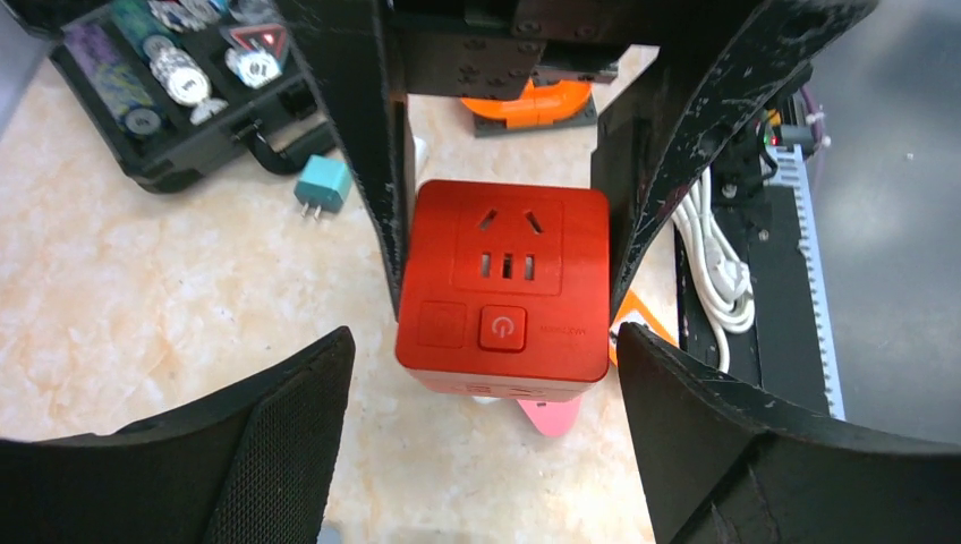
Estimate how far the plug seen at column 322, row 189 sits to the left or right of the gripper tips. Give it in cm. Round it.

left: 16 cm

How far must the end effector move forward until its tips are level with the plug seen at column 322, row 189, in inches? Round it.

11 in

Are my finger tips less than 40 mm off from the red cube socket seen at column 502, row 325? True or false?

true

